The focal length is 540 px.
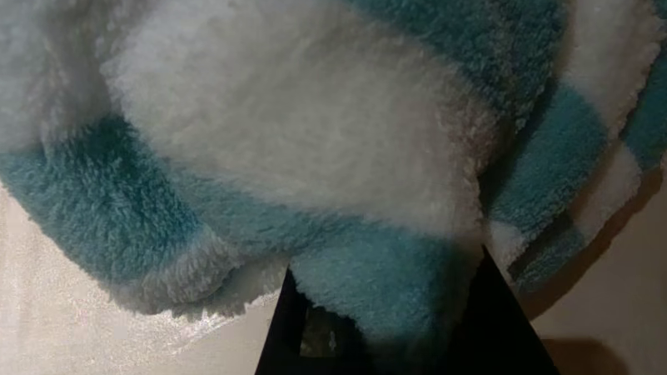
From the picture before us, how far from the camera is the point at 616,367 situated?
233 millimetres

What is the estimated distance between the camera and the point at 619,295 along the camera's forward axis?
241 mm

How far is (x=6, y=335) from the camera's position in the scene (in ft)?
0.789

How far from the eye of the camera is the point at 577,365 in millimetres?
233

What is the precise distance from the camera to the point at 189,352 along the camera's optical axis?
237mm

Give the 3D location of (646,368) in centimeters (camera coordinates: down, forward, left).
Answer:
(8.2, 23.3, -14.1)

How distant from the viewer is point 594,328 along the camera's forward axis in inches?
9.34

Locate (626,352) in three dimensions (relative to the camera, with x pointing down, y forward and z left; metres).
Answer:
(0.075, 0.235, -0.132)

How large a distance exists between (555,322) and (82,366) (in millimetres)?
213

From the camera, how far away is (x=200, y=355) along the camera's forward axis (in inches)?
9.32

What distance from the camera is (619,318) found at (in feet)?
0.783

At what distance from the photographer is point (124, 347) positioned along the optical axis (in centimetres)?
23.8

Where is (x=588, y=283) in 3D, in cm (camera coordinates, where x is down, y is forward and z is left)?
(4.4, 24.2, -11.7)
